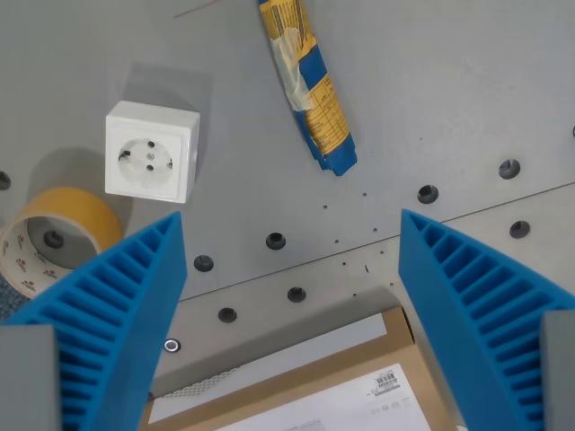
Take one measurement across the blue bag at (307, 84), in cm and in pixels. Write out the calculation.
True size: about 3.7 cm
Opposite edges: (286, 93), (329, 77)
Apparent size = sqrt((329 - 286)^2 + (93 - 77)^2) = 46 px
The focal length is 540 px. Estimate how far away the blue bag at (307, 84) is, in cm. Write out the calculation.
Distance = focal length * true size / apparent size = 540 * 3.7 / 46 = 43.4 cm
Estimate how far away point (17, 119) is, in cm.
44.0
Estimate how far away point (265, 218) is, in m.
0.484
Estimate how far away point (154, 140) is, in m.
0.401
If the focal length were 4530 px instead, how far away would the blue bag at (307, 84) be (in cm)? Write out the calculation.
Distance = focal length * true size / apparent size = 4530 * 3.7 / 46 = 364.4 cm
